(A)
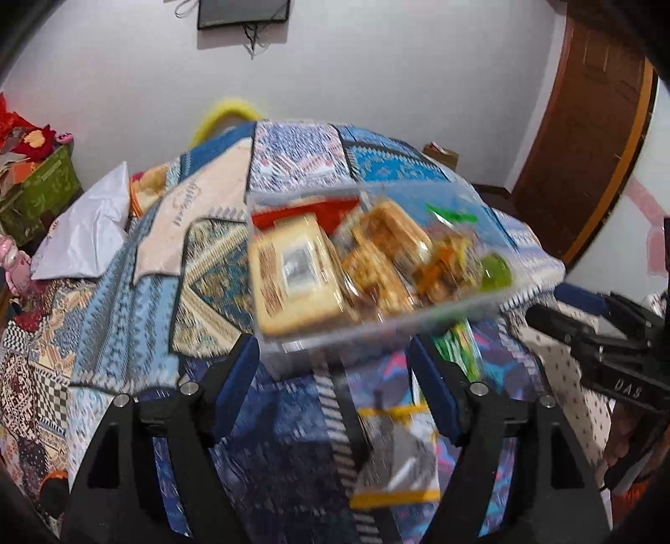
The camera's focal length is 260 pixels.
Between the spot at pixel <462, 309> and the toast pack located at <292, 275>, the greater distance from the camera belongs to the spot at pixel <462, 309>.
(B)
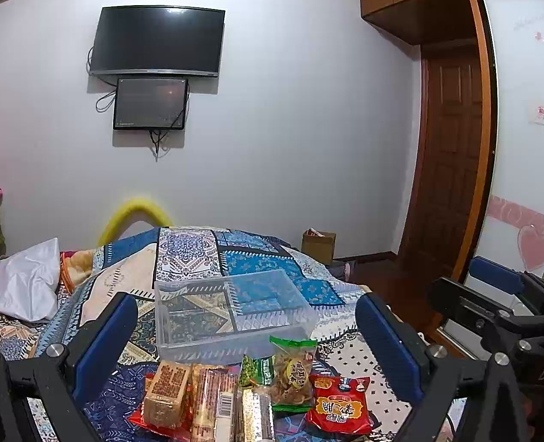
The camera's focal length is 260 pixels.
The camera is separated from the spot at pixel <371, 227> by 83.6 inches.
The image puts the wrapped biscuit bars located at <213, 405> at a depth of 8.8 inches.
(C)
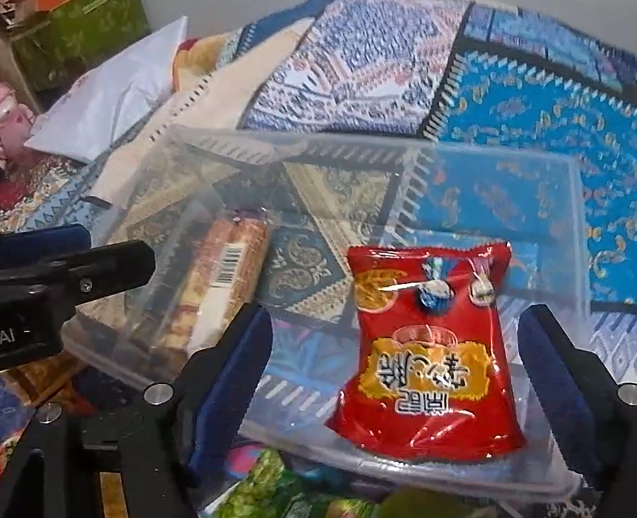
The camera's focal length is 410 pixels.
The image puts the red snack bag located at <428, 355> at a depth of 7.2 inches.
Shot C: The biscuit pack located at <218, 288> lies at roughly 9.3 inches from the camera.
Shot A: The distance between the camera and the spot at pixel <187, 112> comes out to 35.7 inches.
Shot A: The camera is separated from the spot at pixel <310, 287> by 5.9 inches.
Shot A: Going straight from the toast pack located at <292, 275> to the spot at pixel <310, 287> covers 0.5 inches.
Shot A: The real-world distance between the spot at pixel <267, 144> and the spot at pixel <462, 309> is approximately 16.0 inches.
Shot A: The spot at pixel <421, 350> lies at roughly 3.8 inches from the camera.
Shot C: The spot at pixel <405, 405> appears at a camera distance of 6.8 inches.
